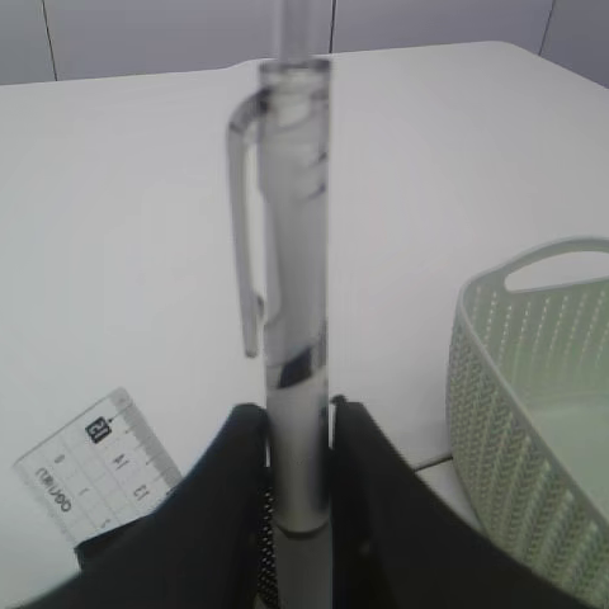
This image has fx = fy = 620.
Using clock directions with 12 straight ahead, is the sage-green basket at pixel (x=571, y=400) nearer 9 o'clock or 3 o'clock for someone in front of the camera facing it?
9 o'clock

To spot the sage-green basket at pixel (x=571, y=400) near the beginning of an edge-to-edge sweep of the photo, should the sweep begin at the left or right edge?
right

